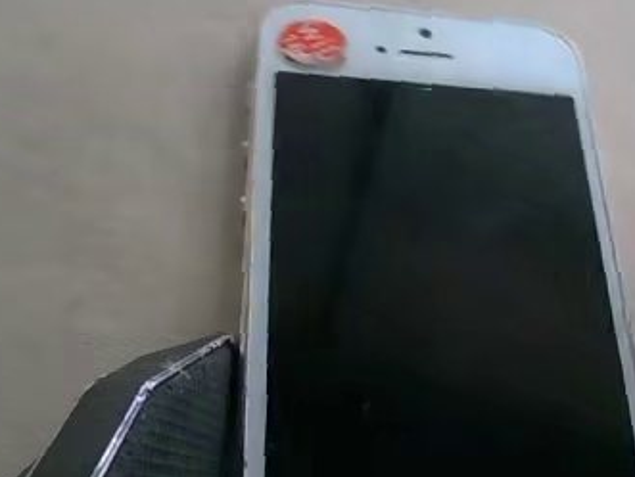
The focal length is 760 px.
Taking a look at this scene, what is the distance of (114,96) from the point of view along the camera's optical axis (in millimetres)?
128

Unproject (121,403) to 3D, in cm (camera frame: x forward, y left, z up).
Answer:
(7.4, 1.8, -1.6)

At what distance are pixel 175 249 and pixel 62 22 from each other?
47mm

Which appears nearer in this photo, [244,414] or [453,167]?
[244,414]

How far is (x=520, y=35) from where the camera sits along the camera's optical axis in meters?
0.14

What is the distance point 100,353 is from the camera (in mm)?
106

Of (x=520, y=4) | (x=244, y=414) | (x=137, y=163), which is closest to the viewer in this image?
(x=244, y=414)

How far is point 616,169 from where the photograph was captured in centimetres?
13.3

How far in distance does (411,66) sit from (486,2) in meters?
0.03

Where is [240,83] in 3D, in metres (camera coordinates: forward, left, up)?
(0.132, 0.012, 0.026)

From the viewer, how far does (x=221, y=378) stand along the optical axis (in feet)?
0.30

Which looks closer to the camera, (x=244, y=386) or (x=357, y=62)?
(x=244, y=386)

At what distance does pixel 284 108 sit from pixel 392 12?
3.1cm

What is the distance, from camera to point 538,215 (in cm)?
12.0

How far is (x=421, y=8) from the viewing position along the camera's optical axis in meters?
0.15

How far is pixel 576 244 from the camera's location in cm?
11.8

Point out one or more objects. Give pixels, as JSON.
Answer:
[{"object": "white smartphone", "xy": [442, 380]}]

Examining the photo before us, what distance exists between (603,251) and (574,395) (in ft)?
0.09
